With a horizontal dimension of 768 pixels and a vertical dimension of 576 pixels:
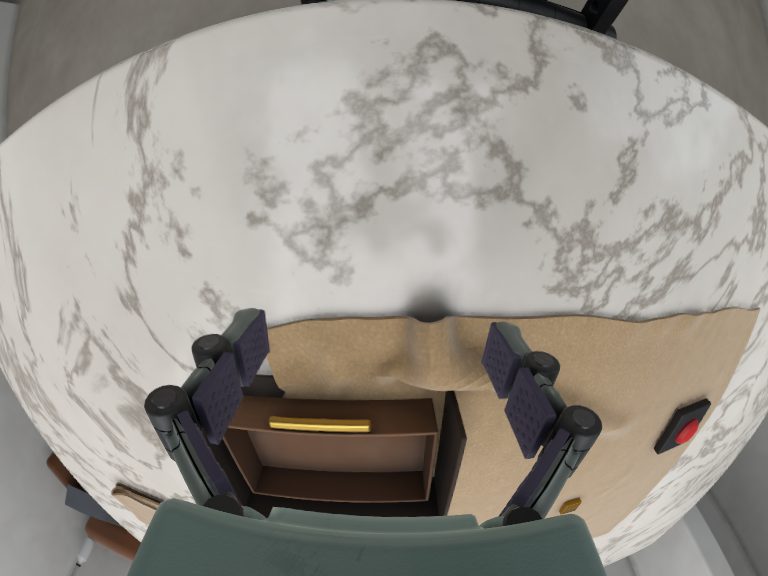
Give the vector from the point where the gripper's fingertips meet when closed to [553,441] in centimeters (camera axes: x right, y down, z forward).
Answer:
(5.0, 1.9, -6.5)

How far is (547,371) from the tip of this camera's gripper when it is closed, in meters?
0.072

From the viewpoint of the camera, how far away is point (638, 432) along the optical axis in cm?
30.8

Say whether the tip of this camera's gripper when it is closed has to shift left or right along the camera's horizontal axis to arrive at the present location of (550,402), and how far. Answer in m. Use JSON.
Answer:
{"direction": "right", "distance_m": 0.058}

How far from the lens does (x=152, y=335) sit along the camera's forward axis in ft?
0.803

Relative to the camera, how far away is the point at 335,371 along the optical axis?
0.239m

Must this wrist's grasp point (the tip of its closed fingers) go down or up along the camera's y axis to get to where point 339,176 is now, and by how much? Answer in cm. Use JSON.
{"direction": "up", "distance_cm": 9.5}

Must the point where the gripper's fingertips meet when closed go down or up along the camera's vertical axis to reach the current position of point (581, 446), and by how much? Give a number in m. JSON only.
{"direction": "down", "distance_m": 0.024}

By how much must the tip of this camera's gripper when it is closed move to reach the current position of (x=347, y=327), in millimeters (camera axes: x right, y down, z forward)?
(-24, 6, 94)

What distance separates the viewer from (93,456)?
1.183 ft

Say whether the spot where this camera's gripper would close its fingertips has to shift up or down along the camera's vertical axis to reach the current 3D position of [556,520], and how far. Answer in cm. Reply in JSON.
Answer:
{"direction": "down", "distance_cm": 1.7}

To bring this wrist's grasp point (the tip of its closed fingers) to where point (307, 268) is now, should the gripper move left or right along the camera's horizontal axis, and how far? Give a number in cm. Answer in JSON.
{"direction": "left", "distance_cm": 5.1}

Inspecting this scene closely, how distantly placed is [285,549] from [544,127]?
24.1 cm

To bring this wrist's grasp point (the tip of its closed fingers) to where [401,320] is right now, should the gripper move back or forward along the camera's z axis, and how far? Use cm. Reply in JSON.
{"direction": "forward", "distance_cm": 9.0}

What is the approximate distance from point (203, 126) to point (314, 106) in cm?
8.1

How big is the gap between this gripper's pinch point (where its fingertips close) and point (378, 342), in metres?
0.102

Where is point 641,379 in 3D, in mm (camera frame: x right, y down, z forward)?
(288, 102, 267)

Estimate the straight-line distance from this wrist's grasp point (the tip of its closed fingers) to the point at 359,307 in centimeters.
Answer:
9.6

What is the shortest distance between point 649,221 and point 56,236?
0.562m

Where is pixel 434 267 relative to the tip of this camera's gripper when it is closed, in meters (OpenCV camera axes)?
(0.038, -0.038, 0.082)
